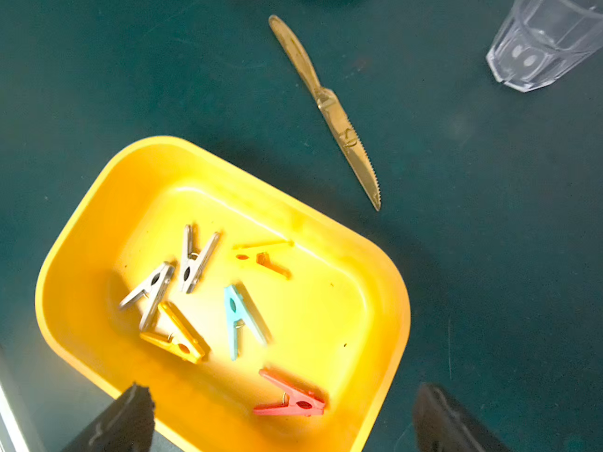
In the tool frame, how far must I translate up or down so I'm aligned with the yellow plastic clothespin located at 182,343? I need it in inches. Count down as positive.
4.5

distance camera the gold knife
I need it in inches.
12.6

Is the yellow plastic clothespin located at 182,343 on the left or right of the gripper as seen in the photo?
left

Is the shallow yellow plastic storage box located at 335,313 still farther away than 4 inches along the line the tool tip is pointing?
yes

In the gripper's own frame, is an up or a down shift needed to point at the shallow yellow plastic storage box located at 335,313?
down

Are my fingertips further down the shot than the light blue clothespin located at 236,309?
yes

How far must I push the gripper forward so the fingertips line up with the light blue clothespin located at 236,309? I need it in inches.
6.1

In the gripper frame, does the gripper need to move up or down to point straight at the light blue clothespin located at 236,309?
down

